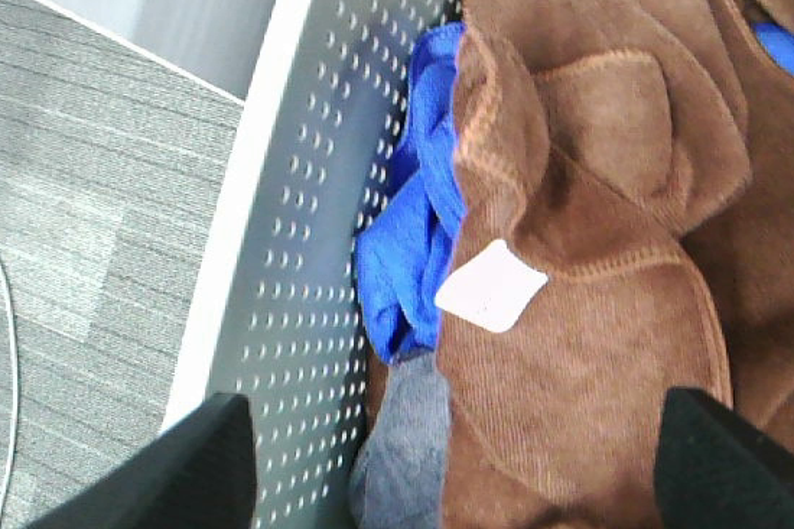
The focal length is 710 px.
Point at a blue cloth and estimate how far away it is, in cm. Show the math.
Pixel: (406, 249)
Endpoints: (381, 359), (456, 23)
Apparent span = √((456 − 381)² + (359 − 23)²) = 344 px
Physical span ≈ 14.1 cm
Distance from the camera = focal length × physical span ÷ apparent span = 710 × 14.1 ÷ 344 = 29.1 cm
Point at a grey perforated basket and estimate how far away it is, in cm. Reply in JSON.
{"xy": [275, 333], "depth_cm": 24.1}
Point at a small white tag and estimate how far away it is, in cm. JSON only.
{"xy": [493, 286], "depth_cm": 22.6}
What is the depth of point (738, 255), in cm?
25.0
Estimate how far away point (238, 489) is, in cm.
11.1
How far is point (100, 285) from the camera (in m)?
1.28
